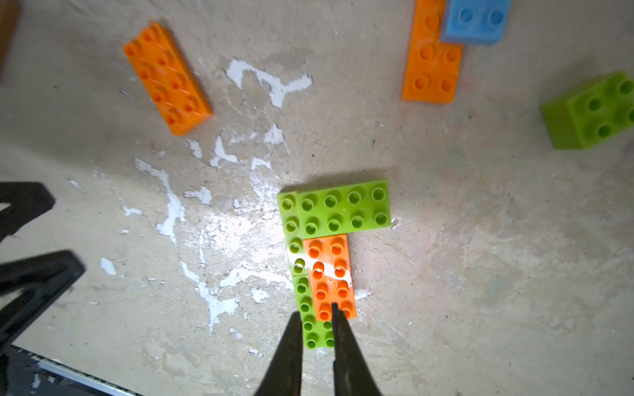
Q: How far in front of the end effector tip, along its axis, is the orange brick at (155, 56)? (Unit: cm)
A: 11.4
Q: Suppose you drive the end effector forward by 10 centimeters. Would you still come up short of the lime green studded plastic brick at (344, 209)?
A: No
Q: From the wrist cam's point of view, where is the orange brick at (155, 56) relative to the gripper's aim, horizontally and vertically? (Unit: cm)
A: left 11.2, up 10.0
Q: how far is the hand from the orange plate at (327, 250) at the finger tips
(Unit: cm)
A: 6.9
Q: In the gripper's own coordinates, how far up or down is the lime green studded plastic brick at (344, 209) from its approach axis? (Unit: cm)
A: up 1.2
